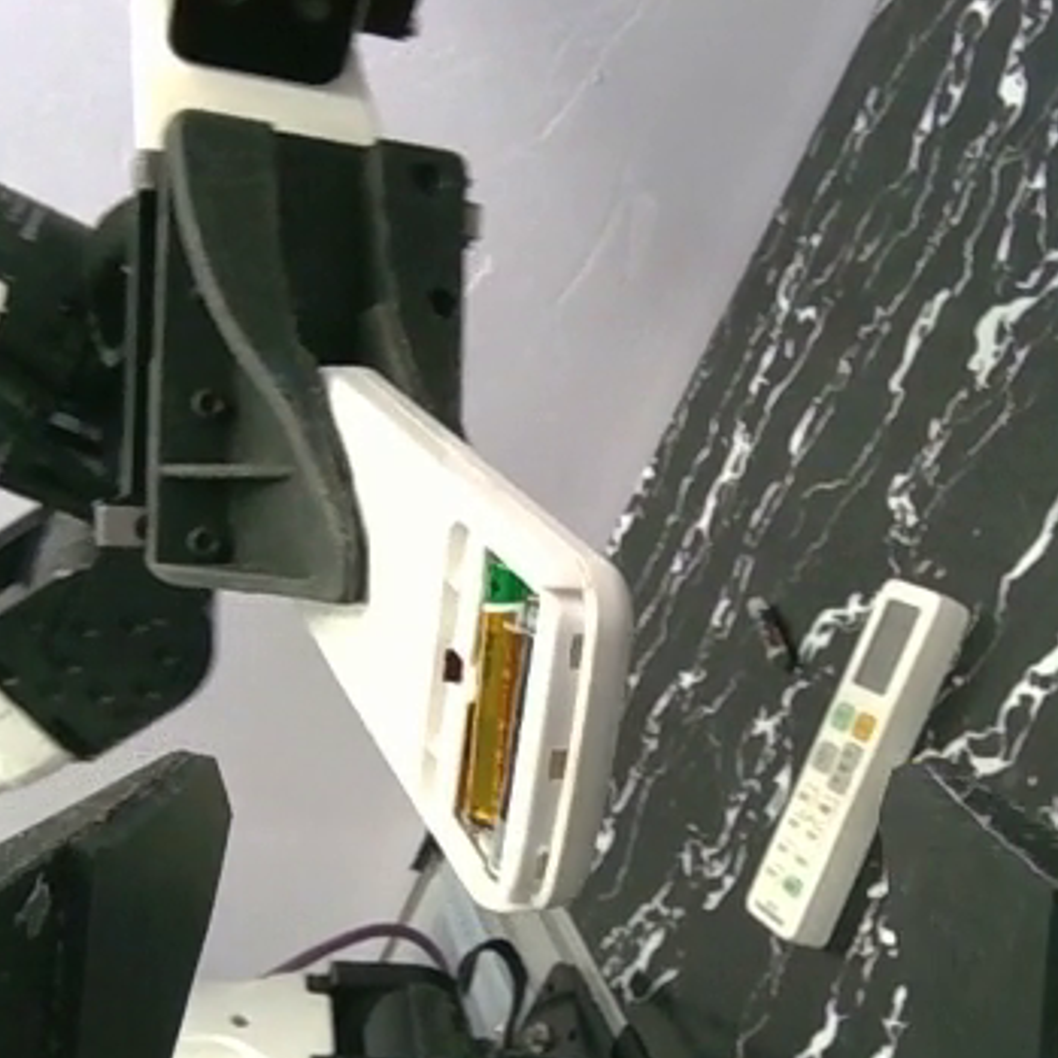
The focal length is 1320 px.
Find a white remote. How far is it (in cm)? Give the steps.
Pixel: (920, 626)
Opposite edges: (781, 935), (932, 591)
Apparent span = sqrt((932 - 781)^2 + (935 - 591)^2) = 376 px
Real span ≈ 14.8 cm
Depth = focal length * real span / apparent span = 1320 * 14.8 / 376 = 52.0 cm
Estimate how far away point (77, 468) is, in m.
0.364
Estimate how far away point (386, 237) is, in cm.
28.7
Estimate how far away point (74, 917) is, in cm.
10.9
